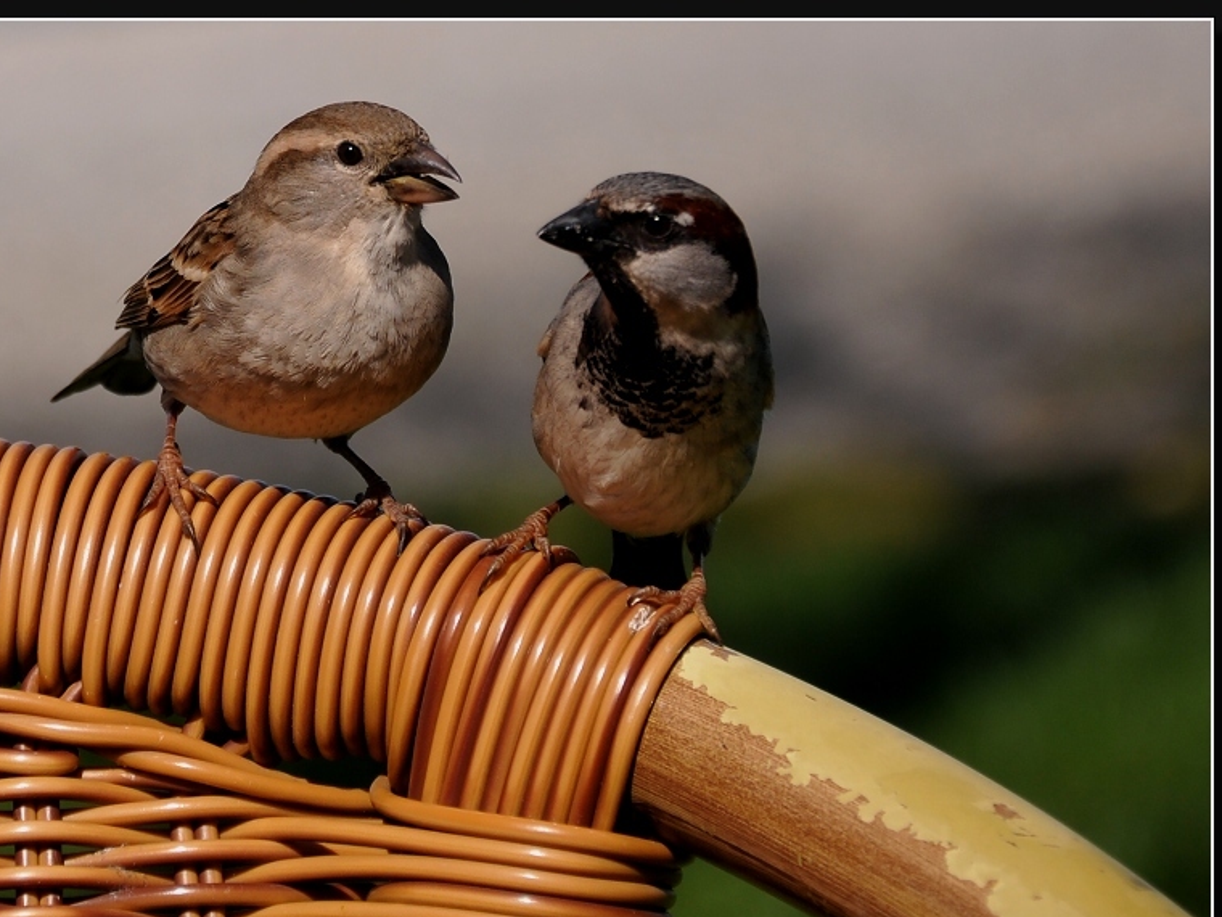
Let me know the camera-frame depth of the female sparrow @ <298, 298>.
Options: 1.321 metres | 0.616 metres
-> 0.616 metres
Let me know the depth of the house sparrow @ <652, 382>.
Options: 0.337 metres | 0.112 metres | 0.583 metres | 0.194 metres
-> 0.583 metres
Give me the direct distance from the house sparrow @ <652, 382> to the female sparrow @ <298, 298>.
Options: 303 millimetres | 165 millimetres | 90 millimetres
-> 90 millimetres
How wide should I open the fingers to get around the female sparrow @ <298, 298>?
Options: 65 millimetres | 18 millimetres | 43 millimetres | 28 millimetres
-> 65 millimetres
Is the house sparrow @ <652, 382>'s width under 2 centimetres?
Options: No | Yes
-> No
